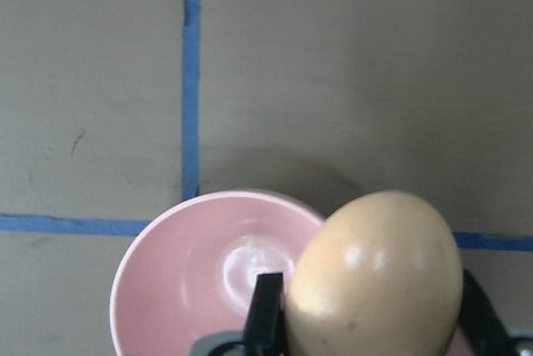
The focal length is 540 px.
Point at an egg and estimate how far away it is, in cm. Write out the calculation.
Position in the image: (373, 295)
Edges: (287, 289), (461, 289)
Span in the image = 461 − 287 = 174 px
Real span ≈ 4.6 cm
Distance = focal length × real span ÷ span in the image = 540 × 4.6 ÷ 174 = 14.3 cm
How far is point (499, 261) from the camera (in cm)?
31.6
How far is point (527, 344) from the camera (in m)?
0.112
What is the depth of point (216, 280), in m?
0.315
